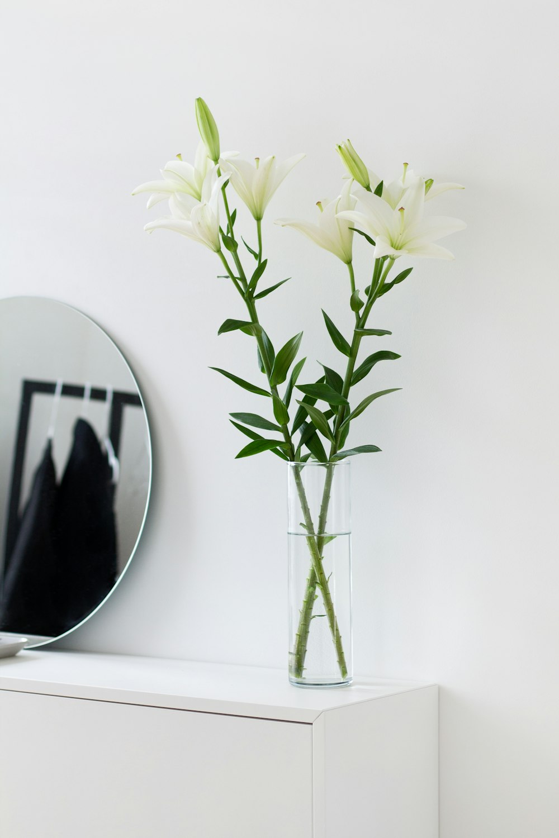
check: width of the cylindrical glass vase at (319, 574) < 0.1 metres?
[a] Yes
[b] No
[a]
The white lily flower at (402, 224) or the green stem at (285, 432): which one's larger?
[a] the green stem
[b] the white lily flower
[a]
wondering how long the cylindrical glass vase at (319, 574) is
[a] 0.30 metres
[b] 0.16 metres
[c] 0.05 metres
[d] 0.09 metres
[a]
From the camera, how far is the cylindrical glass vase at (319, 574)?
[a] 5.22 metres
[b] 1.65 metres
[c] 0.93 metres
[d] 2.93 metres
[b]
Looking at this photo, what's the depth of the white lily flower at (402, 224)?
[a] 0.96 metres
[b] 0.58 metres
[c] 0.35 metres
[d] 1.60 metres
[d]
